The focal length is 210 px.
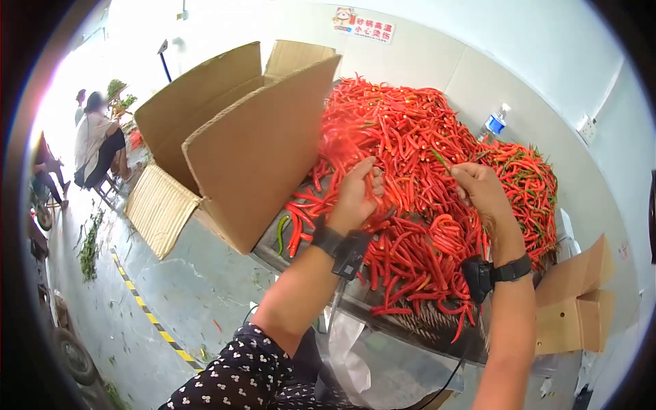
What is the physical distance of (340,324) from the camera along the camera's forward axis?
14.52 inches

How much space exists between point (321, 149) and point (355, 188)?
6.80 inches

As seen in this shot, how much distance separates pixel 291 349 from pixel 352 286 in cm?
15.0

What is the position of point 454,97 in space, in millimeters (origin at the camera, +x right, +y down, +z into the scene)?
(532, -592, 816)

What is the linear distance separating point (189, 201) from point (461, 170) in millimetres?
360

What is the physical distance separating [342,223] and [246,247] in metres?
0.165

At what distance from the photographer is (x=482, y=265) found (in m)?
0.246

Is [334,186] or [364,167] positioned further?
[334,186]

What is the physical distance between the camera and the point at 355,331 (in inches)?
14.66

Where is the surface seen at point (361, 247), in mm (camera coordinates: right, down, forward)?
(21, 44, 298)

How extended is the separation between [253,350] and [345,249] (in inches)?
7.32

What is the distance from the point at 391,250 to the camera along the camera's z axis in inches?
14.44

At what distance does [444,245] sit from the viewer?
0.401 meters

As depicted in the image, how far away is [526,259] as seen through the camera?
199mm

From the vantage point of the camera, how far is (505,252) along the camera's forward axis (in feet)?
0.727

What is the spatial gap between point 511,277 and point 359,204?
0.261 metres

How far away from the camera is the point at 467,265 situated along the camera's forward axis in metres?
0.258

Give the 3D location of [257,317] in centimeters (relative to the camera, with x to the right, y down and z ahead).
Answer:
(-12.0, 13.7, 24.3)

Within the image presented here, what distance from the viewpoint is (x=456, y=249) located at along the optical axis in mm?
397
